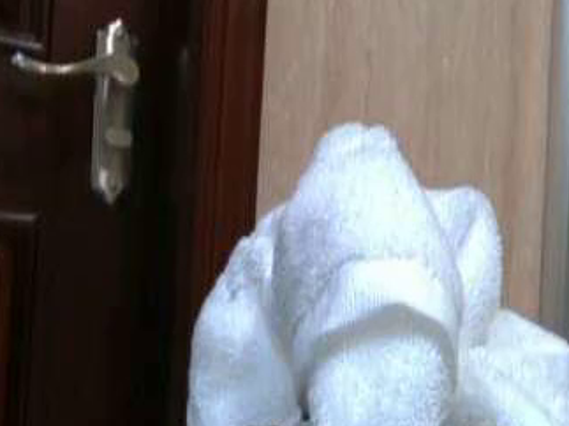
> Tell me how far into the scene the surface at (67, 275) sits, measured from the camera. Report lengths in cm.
62.5
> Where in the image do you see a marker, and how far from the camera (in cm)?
Not visible.
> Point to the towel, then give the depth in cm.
(372, 328), 18.9 cm
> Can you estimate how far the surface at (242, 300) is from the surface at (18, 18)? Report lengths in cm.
46.3
